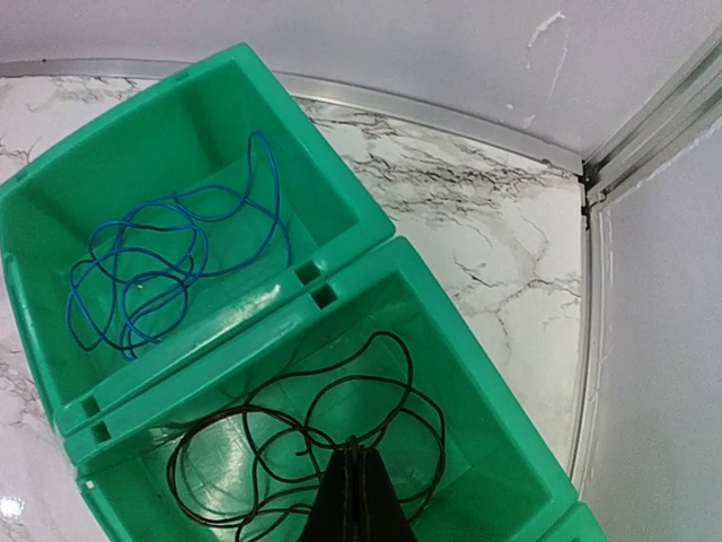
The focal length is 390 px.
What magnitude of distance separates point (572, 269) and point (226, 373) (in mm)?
216

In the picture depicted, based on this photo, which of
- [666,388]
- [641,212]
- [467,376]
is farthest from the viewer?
[641,212]

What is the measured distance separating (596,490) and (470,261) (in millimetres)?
196

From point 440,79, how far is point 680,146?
0.595 feet

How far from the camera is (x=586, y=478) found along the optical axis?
225mm

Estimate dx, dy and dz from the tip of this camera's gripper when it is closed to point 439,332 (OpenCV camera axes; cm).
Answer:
(2.8, -3.1, 3.1)

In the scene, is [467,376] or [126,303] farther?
[126,303]

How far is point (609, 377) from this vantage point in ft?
0.788

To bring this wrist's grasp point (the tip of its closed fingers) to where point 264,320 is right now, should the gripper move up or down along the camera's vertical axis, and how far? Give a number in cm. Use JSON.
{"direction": "up", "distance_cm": 3.6}

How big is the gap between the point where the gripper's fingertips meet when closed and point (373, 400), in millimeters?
95

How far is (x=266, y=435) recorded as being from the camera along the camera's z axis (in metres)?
0.178

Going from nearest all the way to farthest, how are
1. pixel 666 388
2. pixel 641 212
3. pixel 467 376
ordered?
pixel 467 376
pixel 666 388
pixel 641 212

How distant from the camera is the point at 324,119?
0.799ft

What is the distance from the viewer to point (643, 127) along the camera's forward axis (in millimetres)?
214

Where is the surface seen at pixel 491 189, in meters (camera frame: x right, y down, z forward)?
(0.090, -0.051, 0.238)

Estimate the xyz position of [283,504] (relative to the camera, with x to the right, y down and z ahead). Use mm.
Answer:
(-34, 117, 168)

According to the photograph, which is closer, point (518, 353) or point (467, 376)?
point (467, 376)

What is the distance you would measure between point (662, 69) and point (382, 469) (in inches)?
10.88

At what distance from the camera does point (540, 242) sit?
0.229 meters

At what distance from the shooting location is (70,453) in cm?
9.8

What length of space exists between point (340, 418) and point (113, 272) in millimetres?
150

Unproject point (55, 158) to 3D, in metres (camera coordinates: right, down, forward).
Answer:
(-0.132, -0.049, 0.134)

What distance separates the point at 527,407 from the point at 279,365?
0.458ft

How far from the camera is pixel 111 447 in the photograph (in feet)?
0.333

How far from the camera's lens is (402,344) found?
0.173 meters

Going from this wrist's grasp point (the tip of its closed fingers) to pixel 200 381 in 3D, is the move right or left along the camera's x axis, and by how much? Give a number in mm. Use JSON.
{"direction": "left", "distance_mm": 48}

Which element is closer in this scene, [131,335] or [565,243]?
[131,335]
